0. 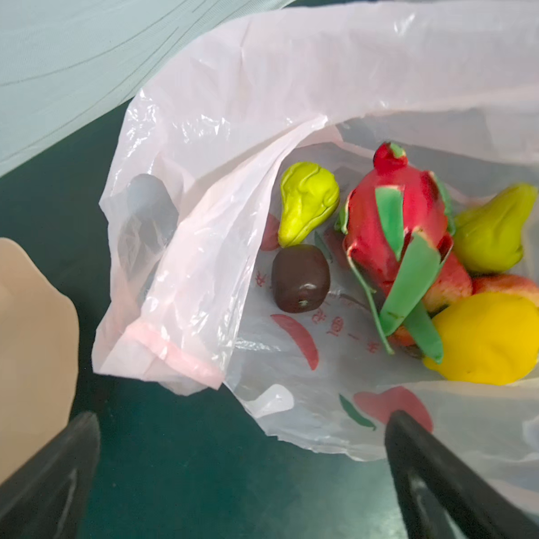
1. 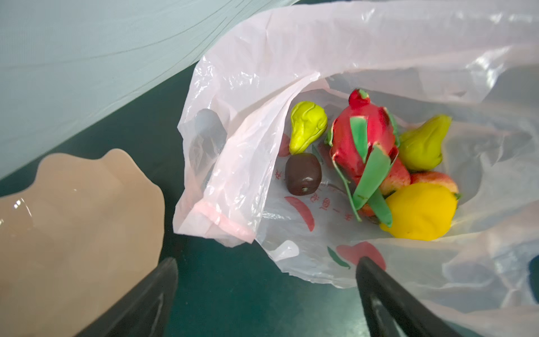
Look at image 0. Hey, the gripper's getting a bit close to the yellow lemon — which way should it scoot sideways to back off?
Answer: left
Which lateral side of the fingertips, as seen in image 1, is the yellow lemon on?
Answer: right
